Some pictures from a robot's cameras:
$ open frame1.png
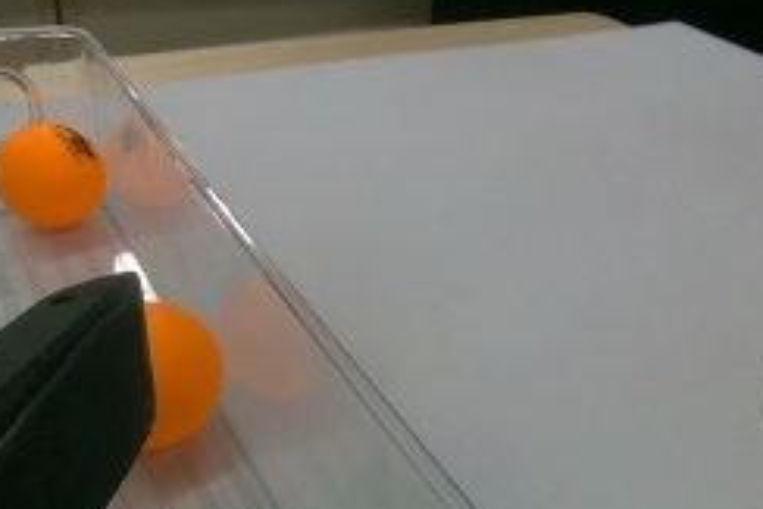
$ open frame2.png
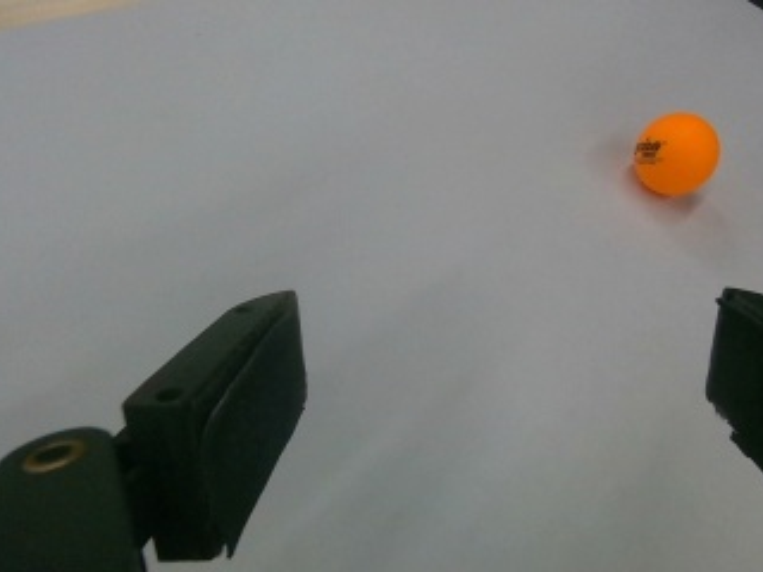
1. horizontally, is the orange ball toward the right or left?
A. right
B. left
A
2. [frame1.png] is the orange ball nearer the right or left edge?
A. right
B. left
B
